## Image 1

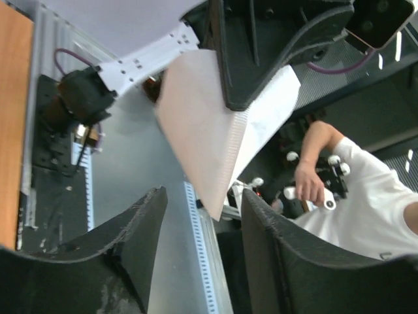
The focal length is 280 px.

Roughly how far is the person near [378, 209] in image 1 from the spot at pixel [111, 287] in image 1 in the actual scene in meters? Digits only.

1.185

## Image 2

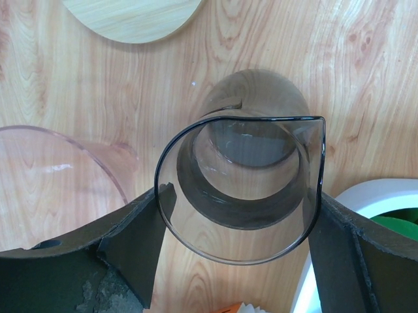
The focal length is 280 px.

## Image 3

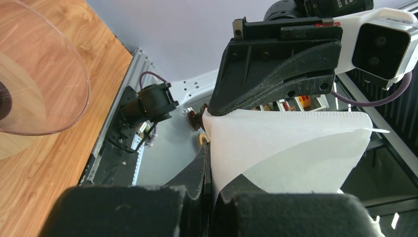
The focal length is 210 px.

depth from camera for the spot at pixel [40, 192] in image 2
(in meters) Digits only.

0.313

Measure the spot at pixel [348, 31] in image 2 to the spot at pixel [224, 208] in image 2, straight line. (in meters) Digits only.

0.161

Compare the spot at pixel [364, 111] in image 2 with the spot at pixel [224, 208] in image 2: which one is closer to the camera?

spot at pixel [224, 208] in image 2

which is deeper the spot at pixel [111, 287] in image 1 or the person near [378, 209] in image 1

person near [378, 209] in image 1

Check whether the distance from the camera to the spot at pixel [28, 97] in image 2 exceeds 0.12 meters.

Yes.

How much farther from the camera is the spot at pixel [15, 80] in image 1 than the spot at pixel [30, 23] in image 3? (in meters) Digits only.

0.305

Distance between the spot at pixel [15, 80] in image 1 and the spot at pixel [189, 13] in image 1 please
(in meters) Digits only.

0.341

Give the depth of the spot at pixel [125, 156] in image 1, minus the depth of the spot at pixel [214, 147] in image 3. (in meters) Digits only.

0.557

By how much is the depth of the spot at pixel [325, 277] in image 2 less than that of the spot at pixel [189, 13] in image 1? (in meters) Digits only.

0.424

